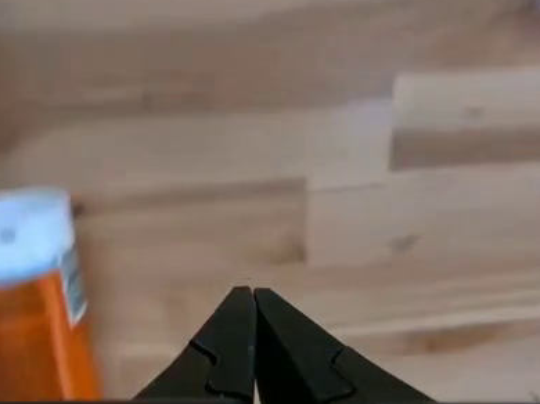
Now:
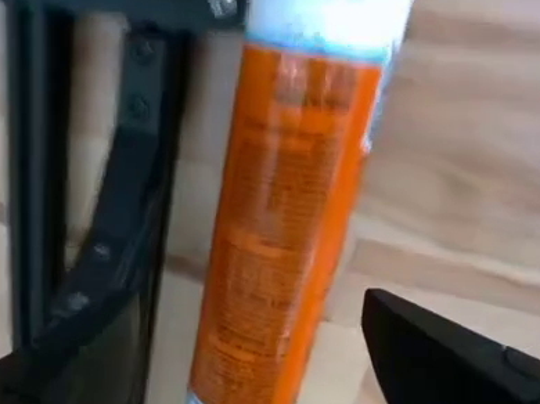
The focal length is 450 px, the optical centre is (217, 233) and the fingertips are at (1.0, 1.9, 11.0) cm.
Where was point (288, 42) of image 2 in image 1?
out of view
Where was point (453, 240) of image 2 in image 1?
[186, 336]
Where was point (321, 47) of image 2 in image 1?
[7, 276]
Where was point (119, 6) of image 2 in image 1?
out of view
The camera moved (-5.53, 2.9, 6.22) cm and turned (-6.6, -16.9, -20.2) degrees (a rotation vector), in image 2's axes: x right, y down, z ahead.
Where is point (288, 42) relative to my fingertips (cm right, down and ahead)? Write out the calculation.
Match in image 1: out of view, so can't triangulate
Depth by eye ≈ 12.6 cm
Right of the camera = (x - centre x) · depth / focal length = (288 - 217) · 12.6 / 450 = 2.0 cm
Down from the camera = (y - centre y) · depth / focal length = (42 - 233) · 12.6 / 450 = -5.3 cm
Offset = (right, down, depth) - fingertips = (2.0, -5.3, 12.6) - (1.0, 1.9, 11.0) = (1.0, -7.2, 1.6) cm
Between the fingers? no
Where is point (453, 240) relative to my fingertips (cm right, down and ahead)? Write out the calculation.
Match in image 1: (186, 336)
Lens distortion: small
With the camera's turn undone = (186, 336) rotated by (6.6, 16.9, 20.2) degrees = (292, 291)
Parallax in x = 292 - 453 = -161 px
Pixels from centre = 292 - 217 = 75 px
Depth = (focal length · move right - pixels from centre · move ahead) / parallax = (450 · (-5.53) - 75 · 6.22) / (-161) = (-2488.5 - 466.5) / (-161) = -2955 / (-161) = 18.4 cm
Right of the camera = (x - centre x) · depth / focal length = (453 - 217) · 18.4 / 450 = 9.6 cm
Down from the camera = (y - centre y) · depth / focal length = (240 - 233) · 18.4 / 450 = 0.3 cm
Offset = (right, down, depth) - fingertips = (9.6, 0.3, 18.4) - (1.0, 1.9, 11.0) = (8.6, -1.6, 7.4) cm
Between the fingers? no
